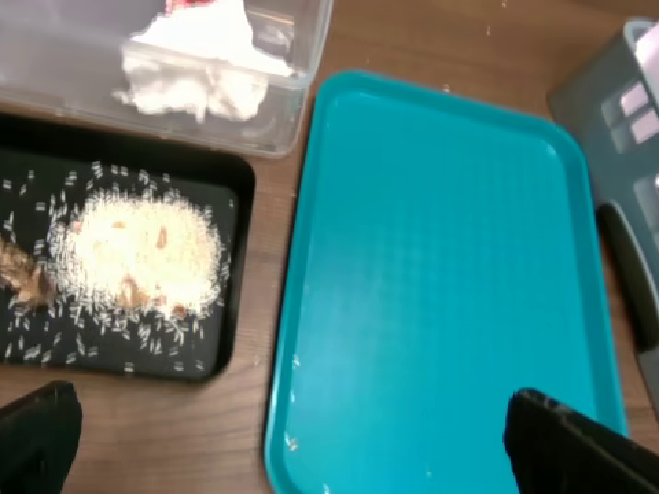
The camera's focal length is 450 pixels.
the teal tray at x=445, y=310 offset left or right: Right: 5.3 inches
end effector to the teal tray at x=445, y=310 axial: 10.2 inches
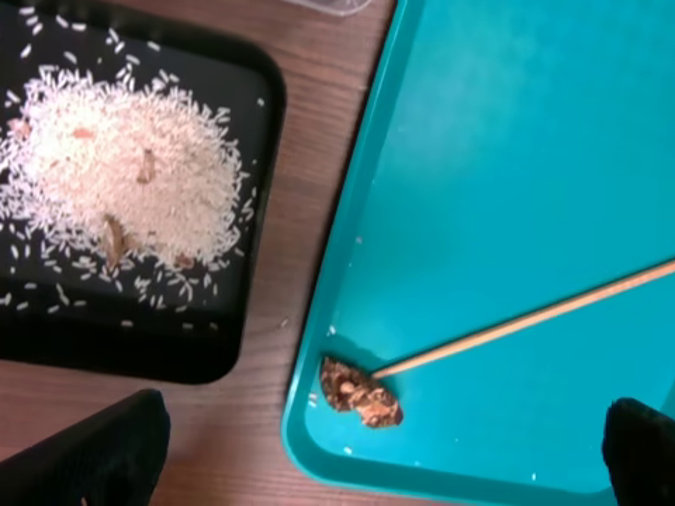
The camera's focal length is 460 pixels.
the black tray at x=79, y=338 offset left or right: Left: 7.3 inches
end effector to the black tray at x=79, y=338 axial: 6.0 inches
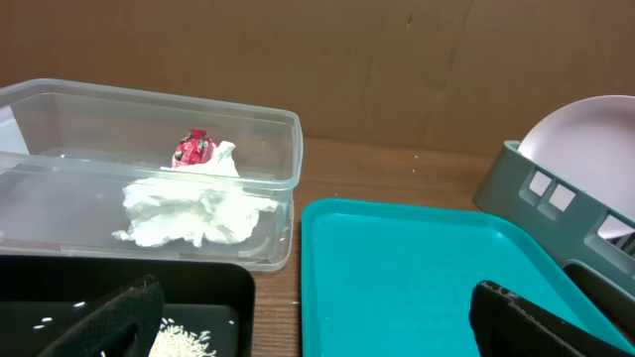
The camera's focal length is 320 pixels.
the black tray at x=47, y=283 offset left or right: Left: 8.1 inches
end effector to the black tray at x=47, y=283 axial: 4.4 inches
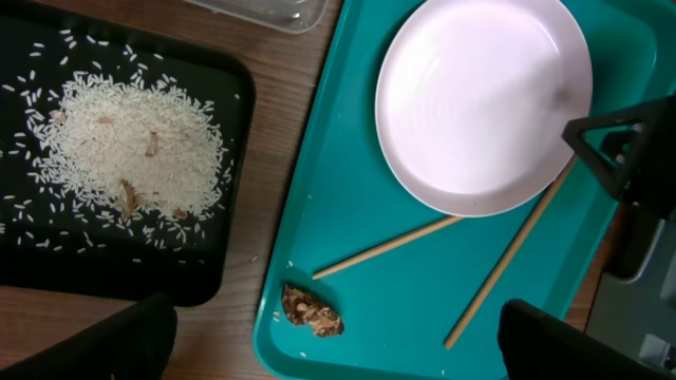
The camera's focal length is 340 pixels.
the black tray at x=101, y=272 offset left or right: Left: 7.5 inches
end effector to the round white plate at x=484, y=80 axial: 8.9 inches
